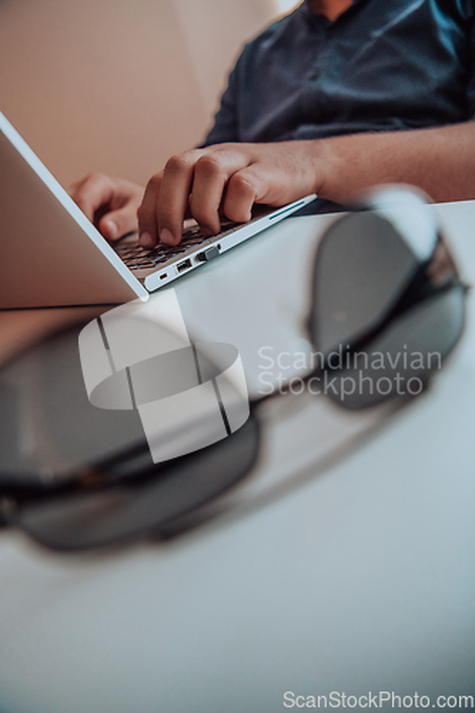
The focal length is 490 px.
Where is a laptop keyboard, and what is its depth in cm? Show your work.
Pixel: (161, 250)
Edges: (123, 260), (237, 226)
Span in the image = √((237 - 123)² + (260 - 226)²) = 119 px
Real span ≈ 11.0 cm
Depth = focal length · real span / span in the image = 490 · 11.0 / 119 = 45.3 cm
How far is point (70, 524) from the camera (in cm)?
21.8
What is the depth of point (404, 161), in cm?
58.7
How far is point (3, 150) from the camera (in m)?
0.258
